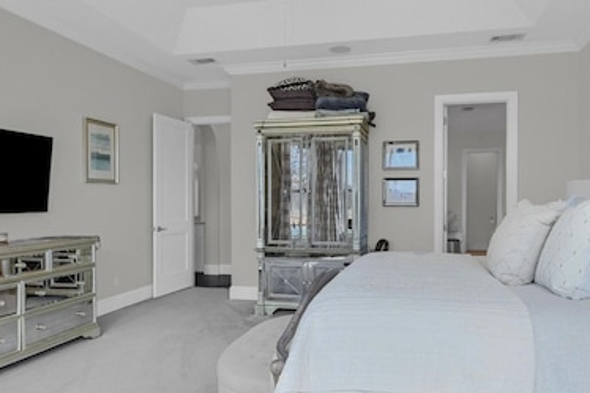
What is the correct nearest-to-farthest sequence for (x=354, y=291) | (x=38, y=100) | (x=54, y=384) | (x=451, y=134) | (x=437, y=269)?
(x=354, y=291) < (x=437, y=269) < (x=54, y=384) < (x=38, y=100) < (x=451, y=134)

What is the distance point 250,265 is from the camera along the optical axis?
16.4 feet

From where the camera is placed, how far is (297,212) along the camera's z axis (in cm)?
430

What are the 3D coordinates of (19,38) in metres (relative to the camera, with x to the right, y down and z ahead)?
(-2.19, -1.26, 3.70)

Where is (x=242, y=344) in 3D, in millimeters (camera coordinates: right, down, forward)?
(-269, 782, 2294)

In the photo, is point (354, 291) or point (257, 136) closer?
point (354, 291)

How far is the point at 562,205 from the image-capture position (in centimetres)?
231

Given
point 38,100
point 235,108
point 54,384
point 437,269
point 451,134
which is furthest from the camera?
point 451,134

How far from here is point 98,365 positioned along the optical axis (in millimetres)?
3095

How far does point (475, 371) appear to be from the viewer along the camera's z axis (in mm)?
1337

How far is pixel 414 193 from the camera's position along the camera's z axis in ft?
14.7

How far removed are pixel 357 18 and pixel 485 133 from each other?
5.47 metres

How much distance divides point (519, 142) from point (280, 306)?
9.53ft

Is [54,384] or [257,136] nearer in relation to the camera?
[54,384]

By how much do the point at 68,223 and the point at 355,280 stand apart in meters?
3.23

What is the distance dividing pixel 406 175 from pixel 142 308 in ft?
10.1

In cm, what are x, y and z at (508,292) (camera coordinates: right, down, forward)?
(83, 37, 161)

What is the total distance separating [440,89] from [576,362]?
3624 mm

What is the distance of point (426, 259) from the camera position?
2.57 meters

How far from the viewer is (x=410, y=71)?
4.53m

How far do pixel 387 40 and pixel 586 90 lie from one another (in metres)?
1.91

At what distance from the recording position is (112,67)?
467cm

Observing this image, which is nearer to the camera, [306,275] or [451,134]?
[306,275]
